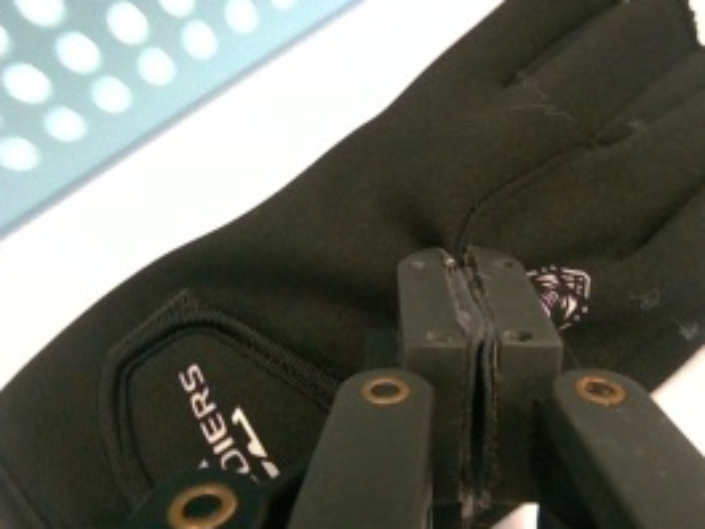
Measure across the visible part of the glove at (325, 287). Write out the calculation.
Actual span ≈ 21.0 cm
Edges: (3, 528), (691, 15)
Apparent span = √((691 − 3)² + (528 − 15)²) = 858 px
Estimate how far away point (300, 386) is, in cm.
12.3
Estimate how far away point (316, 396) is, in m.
0.121
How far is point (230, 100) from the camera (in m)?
0.192
